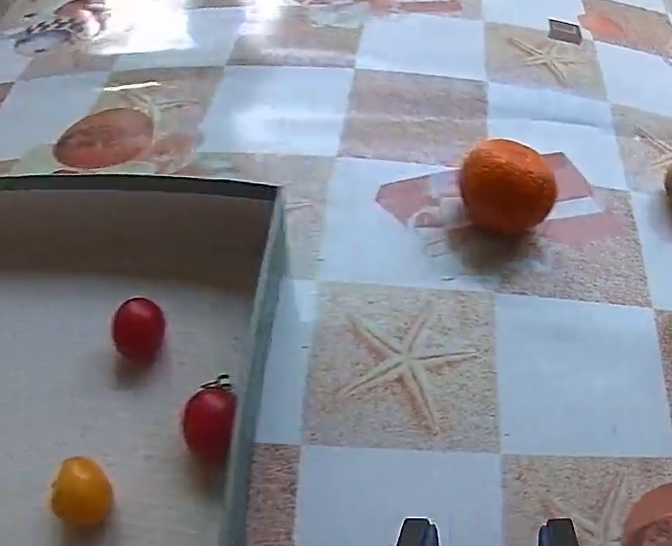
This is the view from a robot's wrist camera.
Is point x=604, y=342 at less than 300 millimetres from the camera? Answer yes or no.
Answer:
yes
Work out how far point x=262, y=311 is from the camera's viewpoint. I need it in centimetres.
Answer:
19.2 centimetres.
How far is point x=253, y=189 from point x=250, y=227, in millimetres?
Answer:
18 millimetres
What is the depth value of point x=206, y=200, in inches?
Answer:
The depth is 8.6 inches.
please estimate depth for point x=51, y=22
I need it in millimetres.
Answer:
Depth: 352 millimetres.
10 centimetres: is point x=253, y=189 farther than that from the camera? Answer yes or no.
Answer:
yes
